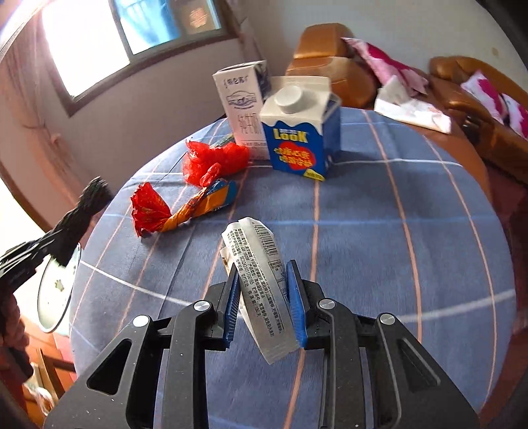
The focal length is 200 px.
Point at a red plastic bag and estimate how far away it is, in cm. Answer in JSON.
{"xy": [202, 161], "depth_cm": 22.9}
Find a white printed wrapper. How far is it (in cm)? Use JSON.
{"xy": [250, 247], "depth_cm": 11.9}
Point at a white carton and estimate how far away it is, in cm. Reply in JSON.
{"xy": [243, 85], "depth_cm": 19.5}
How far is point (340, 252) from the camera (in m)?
0.164
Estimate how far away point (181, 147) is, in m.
0.355
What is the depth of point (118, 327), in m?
0.154
